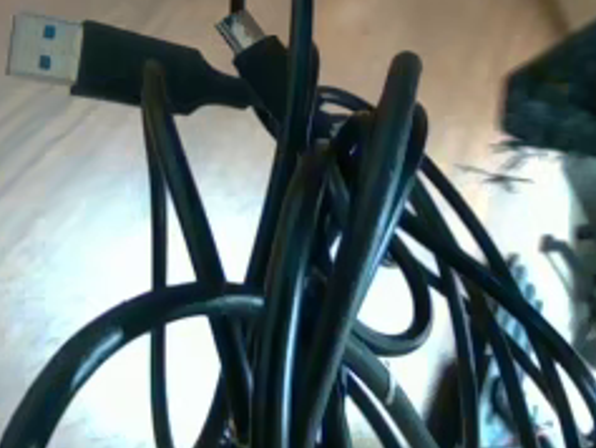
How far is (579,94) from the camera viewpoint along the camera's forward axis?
7.39 inches

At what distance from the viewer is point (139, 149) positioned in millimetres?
392

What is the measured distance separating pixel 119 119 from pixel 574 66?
0.250 meters

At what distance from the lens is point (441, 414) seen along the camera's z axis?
0.560 metres

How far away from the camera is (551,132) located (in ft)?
0.629

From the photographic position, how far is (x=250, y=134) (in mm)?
455

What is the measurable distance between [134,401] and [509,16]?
1.770ft

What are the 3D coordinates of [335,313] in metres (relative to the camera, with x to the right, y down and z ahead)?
(0.004, 0.010, 0.097)

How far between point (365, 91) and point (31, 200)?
272mm

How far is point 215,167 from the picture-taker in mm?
430

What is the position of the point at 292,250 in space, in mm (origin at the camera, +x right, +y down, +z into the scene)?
(-1, 3, 99)

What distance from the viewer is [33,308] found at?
337mm

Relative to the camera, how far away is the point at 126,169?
385mm

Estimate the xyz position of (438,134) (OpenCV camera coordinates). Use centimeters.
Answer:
(10.6, -6.8, 61.8)

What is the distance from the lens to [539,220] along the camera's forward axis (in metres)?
0.731
